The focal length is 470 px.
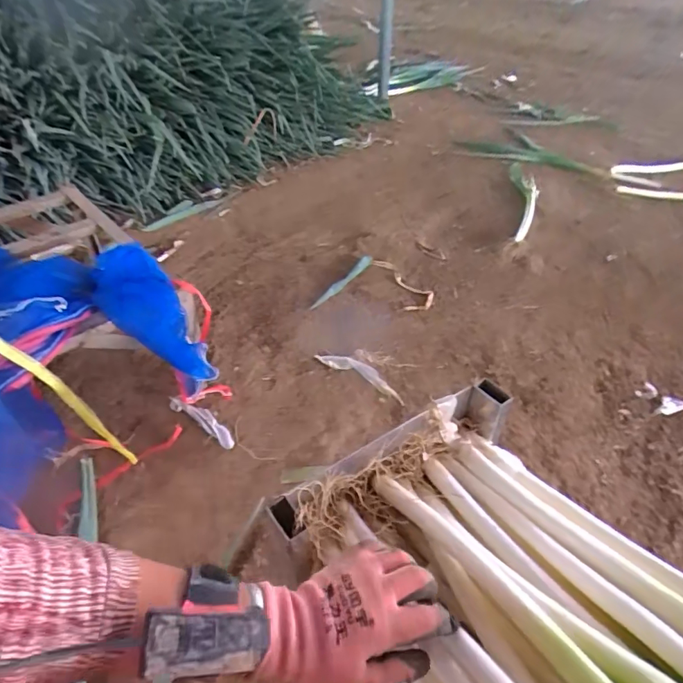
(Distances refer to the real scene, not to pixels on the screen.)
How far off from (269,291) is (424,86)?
5.316 feet

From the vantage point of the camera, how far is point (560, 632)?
1.158 ft

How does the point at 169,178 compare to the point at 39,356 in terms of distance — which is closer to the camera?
the point at 39,356

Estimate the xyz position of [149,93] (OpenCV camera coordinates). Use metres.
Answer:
(-0.600, -0.777, 1.474)

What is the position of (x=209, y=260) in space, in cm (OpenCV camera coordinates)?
(-37.3, -22.8, 133.3)

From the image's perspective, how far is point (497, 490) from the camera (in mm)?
495

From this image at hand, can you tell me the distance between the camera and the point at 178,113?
1.498 metres

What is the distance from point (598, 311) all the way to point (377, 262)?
574mm

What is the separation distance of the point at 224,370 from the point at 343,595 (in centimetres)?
75.1

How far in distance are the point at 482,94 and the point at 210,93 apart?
1373 millimetres

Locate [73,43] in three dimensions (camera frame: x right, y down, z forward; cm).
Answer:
(-78.2, -87.1, 137.5)

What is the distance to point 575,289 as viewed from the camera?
123.8 cm

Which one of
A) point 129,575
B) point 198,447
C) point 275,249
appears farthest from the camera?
point 275,249

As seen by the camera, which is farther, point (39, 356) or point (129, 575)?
point (39, 356)

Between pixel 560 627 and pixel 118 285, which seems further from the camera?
pixel 118 285

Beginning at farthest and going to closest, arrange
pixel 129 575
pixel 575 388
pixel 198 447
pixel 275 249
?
pixel 275 249 > pixel 575 388 > pixel 198 447 > pixel 129 575

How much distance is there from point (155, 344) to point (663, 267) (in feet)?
4.303

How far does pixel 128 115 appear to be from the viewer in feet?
4.540

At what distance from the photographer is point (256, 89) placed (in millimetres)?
1643

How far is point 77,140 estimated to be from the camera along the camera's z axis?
1.380m

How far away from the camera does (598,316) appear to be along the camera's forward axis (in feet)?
3.810

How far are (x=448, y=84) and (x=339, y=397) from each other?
6.374 feet

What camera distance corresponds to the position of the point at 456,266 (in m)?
1.329
